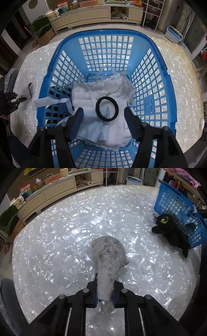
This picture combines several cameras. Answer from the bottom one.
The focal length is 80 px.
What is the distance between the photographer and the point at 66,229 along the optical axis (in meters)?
0.18

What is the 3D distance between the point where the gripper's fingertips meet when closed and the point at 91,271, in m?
0.03

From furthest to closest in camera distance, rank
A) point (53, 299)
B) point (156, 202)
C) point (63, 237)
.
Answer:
point (156, 202) → point (63, 237) → point (53, 299)

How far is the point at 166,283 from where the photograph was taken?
0.13 meters

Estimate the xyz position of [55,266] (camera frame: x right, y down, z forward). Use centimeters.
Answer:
(-10.0, 2.5, 14.0)

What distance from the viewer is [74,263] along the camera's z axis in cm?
14.4

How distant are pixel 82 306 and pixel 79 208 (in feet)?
0.82

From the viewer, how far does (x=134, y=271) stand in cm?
14.2

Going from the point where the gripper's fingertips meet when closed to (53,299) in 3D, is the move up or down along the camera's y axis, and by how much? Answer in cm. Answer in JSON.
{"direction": "down", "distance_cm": 5.4}

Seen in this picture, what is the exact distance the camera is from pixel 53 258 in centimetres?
14.6

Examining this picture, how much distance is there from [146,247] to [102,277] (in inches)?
5.15

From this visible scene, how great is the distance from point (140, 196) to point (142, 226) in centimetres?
21.3

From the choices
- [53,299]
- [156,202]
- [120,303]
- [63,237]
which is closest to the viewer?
[120,303]

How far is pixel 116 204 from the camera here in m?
0.22

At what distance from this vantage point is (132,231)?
0.18 meters

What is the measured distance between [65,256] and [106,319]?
146 mm

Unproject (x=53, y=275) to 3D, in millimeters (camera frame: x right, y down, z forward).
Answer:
(-104, 44, 133)

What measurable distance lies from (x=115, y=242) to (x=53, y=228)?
18.0 cm

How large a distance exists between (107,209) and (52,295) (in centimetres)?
26.0

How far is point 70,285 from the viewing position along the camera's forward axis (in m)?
0.13

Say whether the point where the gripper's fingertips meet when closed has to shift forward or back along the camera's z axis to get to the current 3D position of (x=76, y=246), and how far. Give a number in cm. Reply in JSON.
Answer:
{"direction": "forward", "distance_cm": 2.8}

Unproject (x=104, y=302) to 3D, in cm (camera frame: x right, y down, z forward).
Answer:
(-0.1, 8.4, 12.0)

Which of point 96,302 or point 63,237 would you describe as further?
point 63,237

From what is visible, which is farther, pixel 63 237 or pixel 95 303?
pixel 63 237

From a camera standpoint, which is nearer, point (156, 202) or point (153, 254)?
point (153, 254)

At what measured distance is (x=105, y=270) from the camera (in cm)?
8.9

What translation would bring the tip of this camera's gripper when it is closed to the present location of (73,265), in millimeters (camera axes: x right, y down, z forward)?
(-59, -14, 13)
